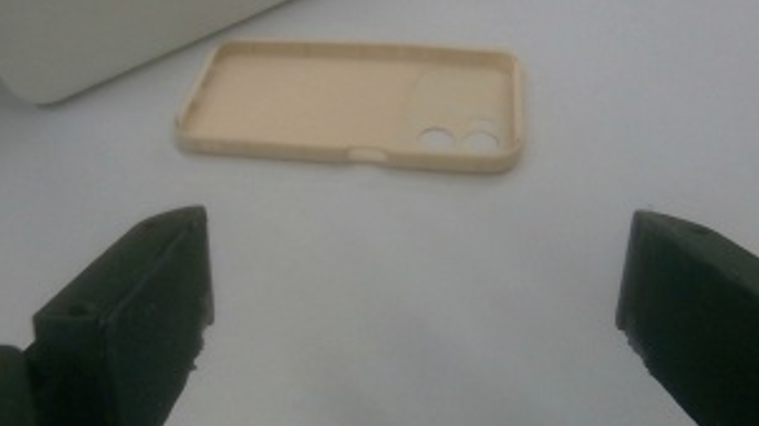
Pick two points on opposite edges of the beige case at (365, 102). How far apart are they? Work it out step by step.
Actual size ≈ 16.7 cm
Edge pixels: (194, 90), (521, 114)
Apparent size = sqrt((521 - 194)^2 + (114 - 90)^2) = 328 px
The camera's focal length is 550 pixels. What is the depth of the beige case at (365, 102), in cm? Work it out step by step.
Depth = focal length * actual size / apparent size = 550 * 16.7 / 328 = 28.0 cm
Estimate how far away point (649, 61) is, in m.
0.281
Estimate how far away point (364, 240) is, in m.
0.227
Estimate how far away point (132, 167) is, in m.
0.261
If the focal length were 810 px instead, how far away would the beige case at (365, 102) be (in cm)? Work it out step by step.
Depth = focal length * actual size / apparent size = 810 * 16.7 / 328 = 41.2 cm
